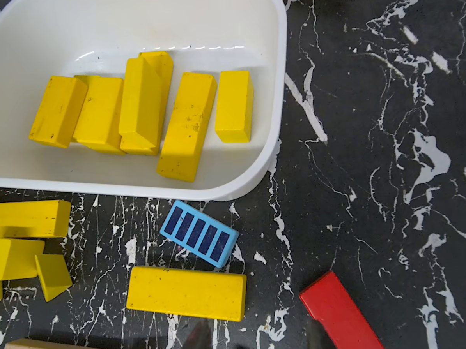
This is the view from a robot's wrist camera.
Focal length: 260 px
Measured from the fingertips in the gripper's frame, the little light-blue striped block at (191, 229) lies 5.6 cm to the left, 3.5 cm down and 10.8 cm forward.
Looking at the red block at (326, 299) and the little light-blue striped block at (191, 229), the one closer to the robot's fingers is the red block.
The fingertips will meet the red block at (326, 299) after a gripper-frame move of 4.6 cm to the right, 6.0 cm down and 6.8 cm forward.
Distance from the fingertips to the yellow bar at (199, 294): 11.3 cm.
